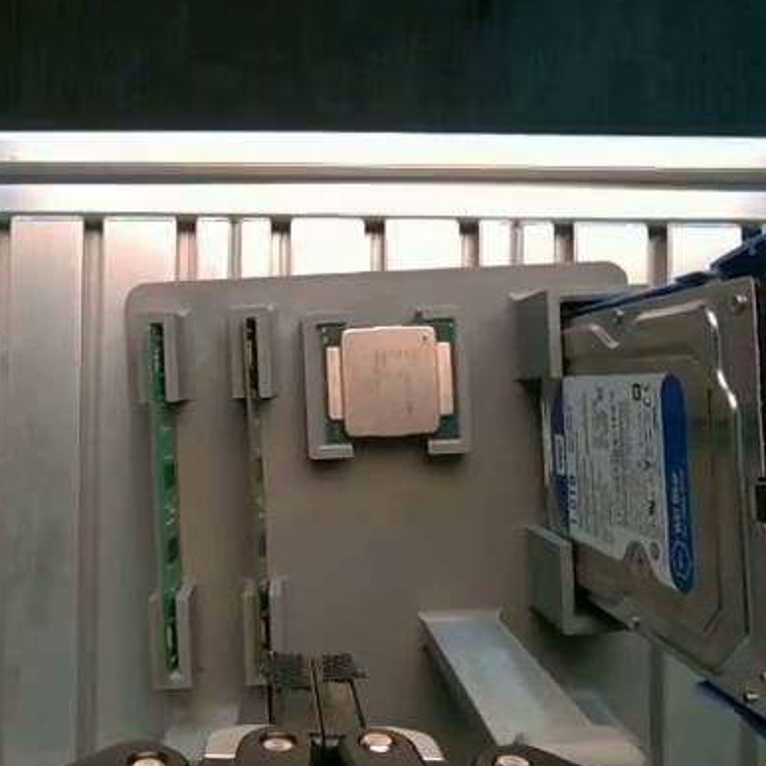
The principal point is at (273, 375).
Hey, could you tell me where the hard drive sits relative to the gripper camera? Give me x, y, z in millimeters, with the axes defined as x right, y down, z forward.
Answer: 108, 13, 196
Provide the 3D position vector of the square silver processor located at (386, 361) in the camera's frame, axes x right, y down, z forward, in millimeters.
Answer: 45, -6, 308
